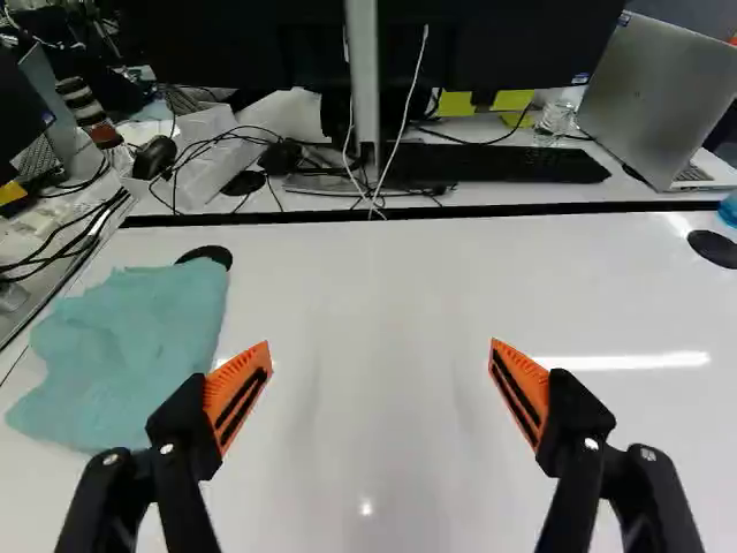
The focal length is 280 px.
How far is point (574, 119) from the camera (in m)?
0.689
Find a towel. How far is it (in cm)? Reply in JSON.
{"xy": [136, 347], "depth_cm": 31.2}
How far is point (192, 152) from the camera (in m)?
0.506
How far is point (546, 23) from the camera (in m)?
0.411
